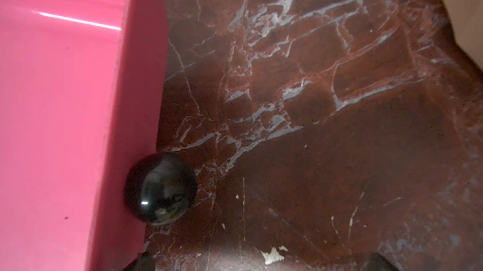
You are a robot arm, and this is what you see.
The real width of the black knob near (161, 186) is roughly 0.03 meters.
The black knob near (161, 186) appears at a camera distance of 0.09 meters.
